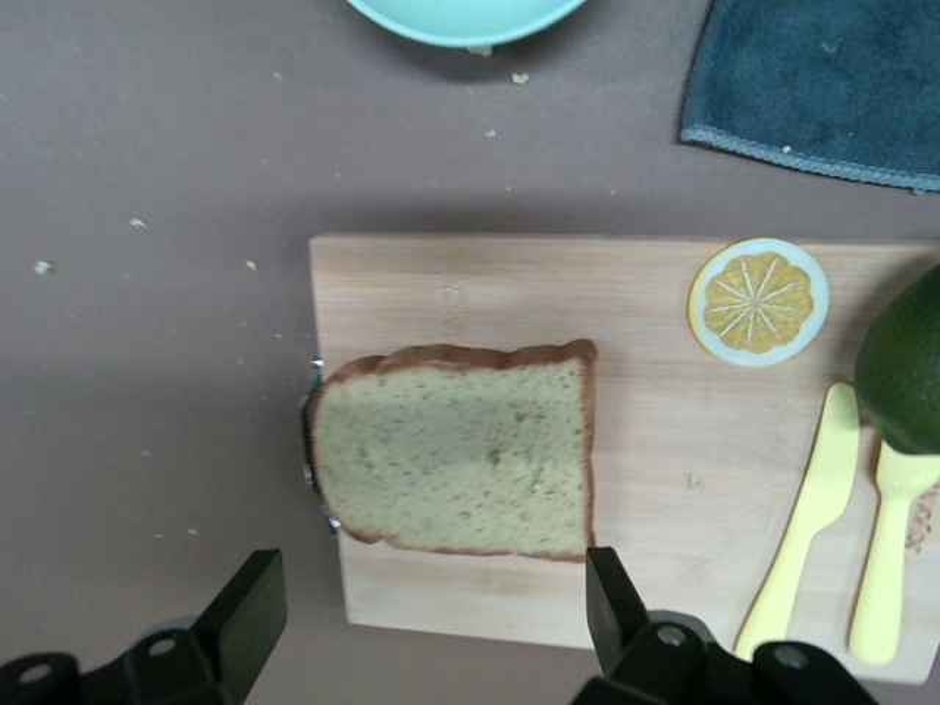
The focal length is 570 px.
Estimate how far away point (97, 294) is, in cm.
31.2
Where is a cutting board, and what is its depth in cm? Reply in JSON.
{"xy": [702, 441], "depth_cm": 28.0}
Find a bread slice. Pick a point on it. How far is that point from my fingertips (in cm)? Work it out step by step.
Where the fingertips would meet: pixel (435, 561), depth ≈ 16.4 cm
Bread slice: pixel (451, 448), depth ≈ 28.2 cm
Ahead = object depth - fingertip depth = 28.2 - 16.4 = 11.8 cm
Right of the fingertips ≈ 0.0 cm
Down from the fingertips ≈ -1.3 cm
Distance = √(ahead² + right² + down²) = √(11.8² + 0.0² + (-1.3)²) = 11.9 cm
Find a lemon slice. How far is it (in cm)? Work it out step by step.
Pixel: (758, 300)
Edges: (689, 302), (827, 302)
Size in pixels = 827 - 689 = 138 px
Real size ≈ 5.9 cm
Distance = focal length · real size / size in pixels = 570 · 5.9 / 138 = 24.4 cm
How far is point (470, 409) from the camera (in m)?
0.27
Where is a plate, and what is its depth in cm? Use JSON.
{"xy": [445, 22], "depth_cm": 21.8}
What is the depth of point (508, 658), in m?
0.35
